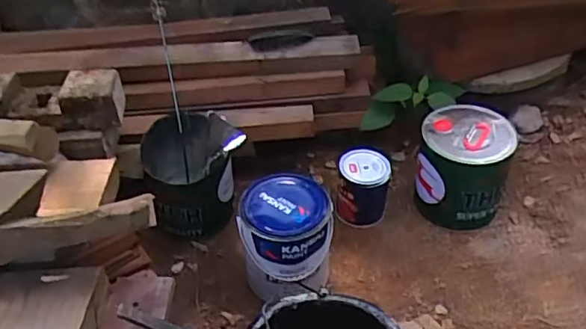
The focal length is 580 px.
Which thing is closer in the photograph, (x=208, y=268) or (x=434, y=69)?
(x=208, y=268)

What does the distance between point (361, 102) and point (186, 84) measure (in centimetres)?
39.9

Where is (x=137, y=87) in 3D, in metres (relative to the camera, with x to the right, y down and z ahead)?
(-0.353, -0.174, 1.308)

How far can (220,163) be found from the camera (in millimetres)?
1140

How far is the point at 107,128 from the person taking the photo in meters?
1.16

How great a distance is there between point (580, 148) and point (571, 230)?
283mm

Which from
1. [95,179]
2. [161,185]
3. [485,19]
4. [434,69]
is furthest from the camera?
[434,69]

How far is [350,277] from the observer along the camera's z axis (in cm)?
114.1

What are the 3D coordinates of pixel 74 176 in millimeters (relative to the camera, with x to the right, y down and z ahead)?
(-381, 21, 1002)

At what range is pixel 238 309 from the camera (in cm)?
109.4

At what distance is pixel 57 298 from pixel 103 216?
0.711ft

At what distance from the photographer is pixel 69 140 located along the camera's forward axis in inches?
44.56

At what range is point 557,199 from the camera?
128.9cm

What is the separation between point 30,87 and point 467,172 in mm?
913

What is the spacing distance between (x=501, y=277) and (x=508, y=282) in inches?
0.67

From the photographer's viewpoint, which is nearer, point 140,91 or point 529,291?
point 529,291

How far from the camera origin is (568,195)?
1288 millimetres

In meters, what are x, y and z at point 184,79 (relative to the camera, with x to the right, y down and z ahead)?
(-0.245, -0.192, 1.304)

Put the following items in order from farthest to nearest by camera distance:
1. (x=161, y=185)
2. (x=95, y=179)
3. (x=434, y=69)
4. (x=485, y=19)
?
(x=434, y=69), (x=485, y=19), (x=161, y=185), (x=95, y=179)

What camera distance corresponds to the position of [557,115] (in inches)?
58.18

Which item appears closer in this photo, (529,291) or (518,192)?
(529,291)

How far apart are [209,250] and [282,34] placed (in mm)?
495

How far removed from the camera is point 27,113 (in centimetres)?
114.5
